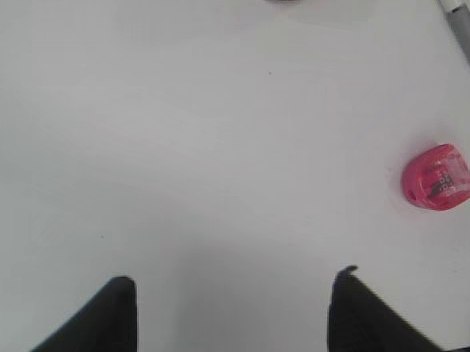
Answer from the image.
Operator: Determine whether the pink sharpener is wider than 0.02 m. True or false?
Robot: True.
Operator: Camera distance of the pink sharpener? A rough figure will do.
Robot: 0.31 m.
